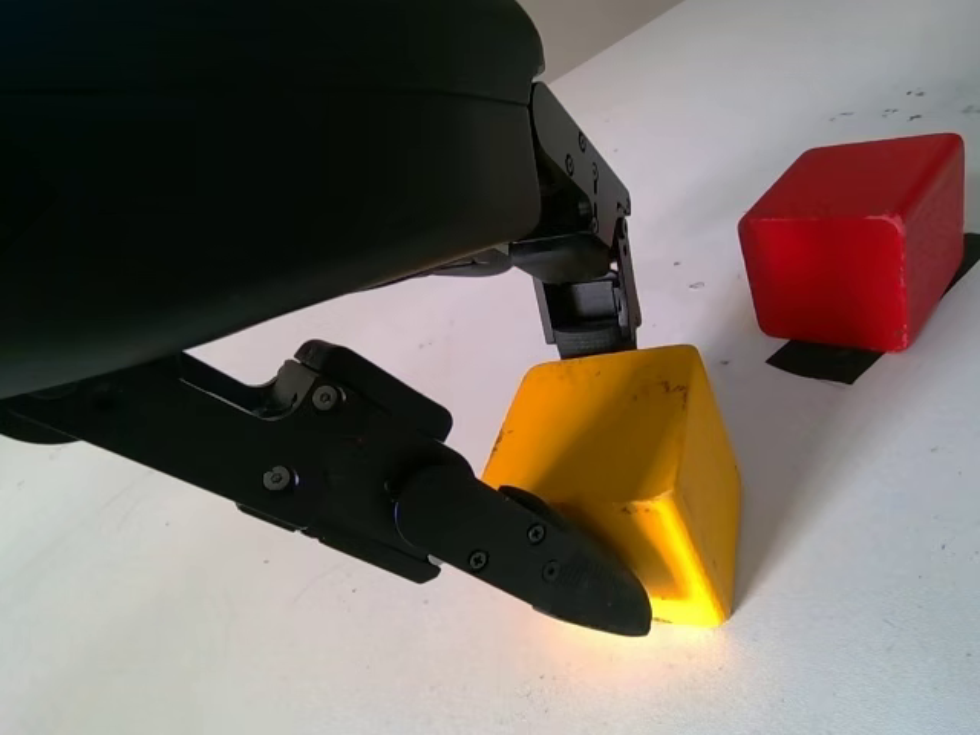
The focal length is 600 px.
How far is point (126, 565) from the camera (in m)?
0.297
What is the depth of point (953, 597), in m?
0.126
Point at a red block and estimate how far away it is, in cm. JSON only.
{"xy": [852, 244], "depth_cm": 16.0}
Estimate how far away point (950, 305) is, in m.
0.179
